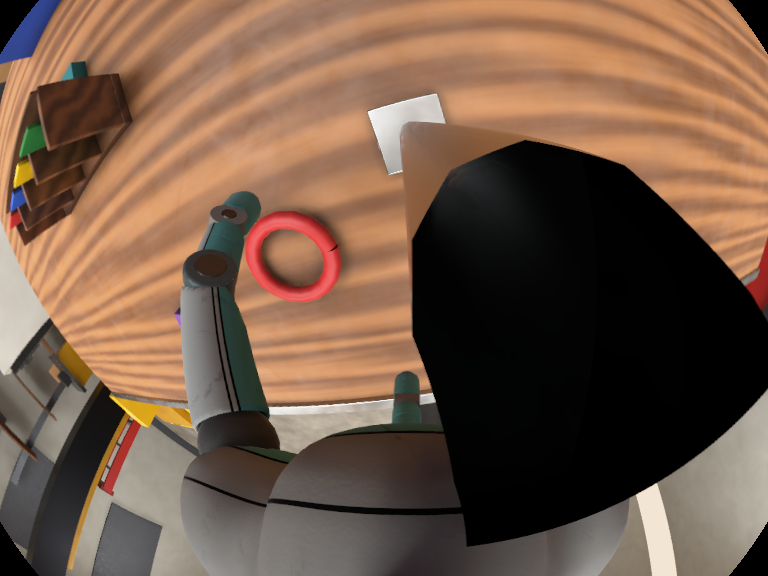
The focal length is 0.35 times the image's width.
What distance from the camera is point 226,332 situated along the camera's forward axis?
0.070 meters

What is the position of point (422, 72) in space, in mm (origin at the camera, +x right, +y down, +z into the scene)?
(31, -174, 169)

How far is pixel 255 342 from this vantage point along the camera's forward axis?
362 mm

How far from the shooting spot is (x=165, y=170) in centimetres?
21.5

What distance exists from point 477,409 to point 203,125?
30.4cm

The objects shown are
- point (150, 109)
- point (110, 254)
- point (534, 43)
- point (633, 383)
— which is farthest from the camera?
point (110, 254)

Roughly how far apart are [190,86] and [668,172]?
53.9 centimetres

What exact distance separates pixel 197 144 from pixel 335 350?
305 mm

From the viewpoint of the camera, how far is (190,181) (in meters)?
0.225

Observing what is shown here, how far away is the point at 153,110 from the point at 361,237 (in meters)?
0.285

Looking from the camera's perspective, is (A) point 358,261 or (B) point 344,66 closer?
(B) point 344,66

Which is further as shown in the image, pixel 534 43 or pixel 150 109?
pixel 150 109

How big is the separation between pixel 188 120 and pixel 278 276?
0.204 m

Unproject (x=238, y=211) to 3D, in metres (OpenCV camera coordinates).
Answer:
(-0.073, -0.038, 0.118)

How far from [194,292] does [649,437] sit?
0.105 meters

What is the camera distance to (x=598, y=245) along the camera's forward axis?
0.076 feet

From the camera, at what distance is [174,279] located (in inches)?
11.94

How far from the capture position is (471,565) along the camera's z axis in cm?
1.6

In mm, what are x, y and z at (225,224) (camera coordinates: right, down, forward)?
(-71, -29, 105)

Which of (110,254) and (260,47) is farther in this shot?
(110,254)

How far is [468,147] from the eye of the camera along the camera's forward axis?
0.066ft

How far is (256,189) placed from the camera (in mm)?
233

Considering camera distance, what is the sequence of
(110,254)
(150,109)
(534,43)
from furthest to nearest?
(110,254), (150,109), (534,43)
